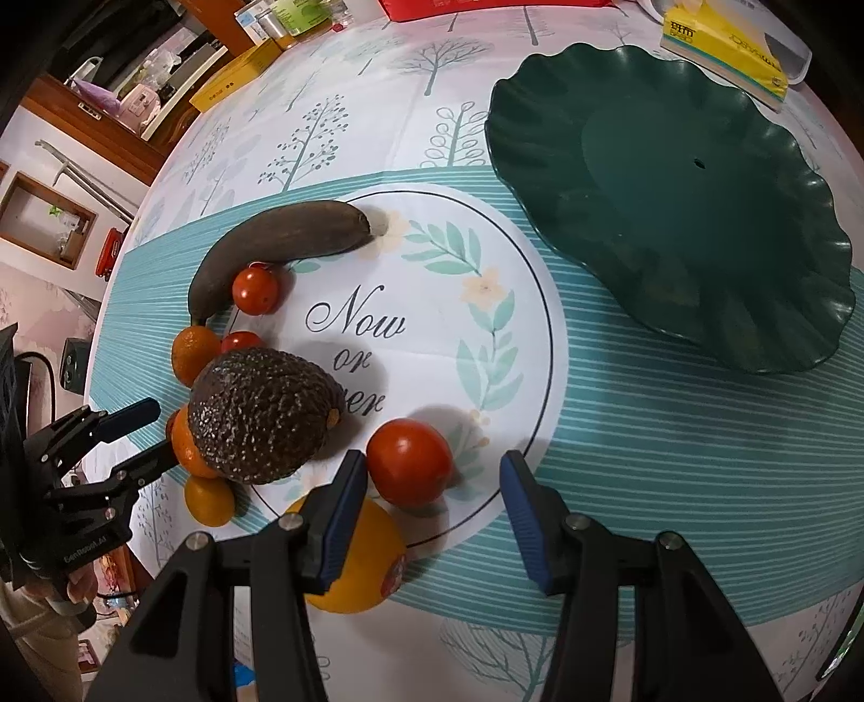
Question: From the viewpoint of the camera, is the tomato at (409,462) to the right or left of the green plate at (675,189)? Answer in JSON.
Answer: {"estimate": "left"}

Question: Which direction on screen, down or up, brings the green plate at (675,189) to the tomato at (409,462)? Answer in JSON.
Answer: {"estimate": "down"}

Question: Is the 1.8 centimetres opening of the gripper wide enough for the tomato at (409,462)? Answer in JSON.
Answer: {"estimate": false}

